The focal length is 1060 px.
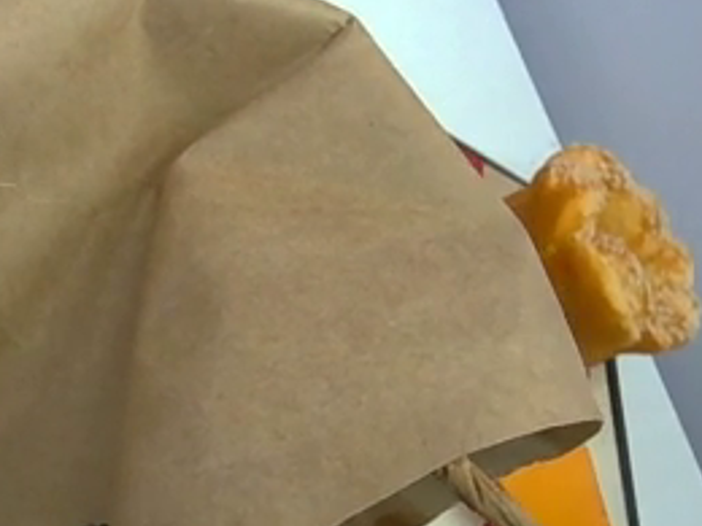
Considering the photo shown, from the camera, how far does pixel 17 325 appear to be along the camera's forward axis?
0.16 metres

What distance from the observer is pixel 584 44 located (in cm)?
80.6

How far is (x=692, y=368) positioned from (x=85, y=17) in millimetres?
677

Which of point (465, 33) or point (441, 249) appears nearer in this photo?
point (441, 249)

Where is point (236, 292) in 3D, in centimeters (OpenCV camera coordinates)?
(-1.5, 0.4, 13.2)

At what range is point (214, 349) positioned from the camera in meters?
0.12

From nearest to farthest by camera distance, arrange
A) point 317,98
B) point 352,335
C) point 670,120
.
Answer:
point 352,335 → point 317,98 → point 670,120

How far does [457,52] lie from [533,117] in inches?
2.97

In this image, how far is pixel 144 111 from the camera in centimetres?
16.5

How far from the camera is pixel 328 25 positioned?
16.7cm

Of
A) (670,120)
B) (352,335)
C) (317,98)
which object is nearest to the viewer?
(352,335)

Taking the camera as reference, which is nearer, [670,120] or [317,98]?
[317,98]

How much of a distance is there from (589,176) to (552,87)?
256 mm

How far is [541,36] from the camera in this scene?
0.82 meters

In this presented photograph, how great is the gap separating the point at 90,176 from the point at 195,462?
0.216 feet

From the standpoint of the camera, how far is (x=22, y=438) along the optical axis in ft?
0.50

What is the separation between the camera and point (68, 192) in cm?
16.1

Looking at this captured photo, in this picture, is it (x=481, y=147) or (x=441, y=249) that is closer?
(x=441, y=249)

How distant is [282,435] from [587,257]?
0.45 m

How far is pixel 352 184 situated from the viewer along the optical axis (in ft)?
0.49

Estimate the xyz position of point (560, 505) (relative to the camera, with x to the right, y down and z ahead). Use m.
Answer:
(0.098, 0.116, 0.511)

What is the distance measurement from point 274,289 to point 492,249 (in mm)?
29

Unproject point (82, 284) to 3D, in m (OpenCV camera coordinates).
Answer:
(-0.041, 0.003, 0.158)
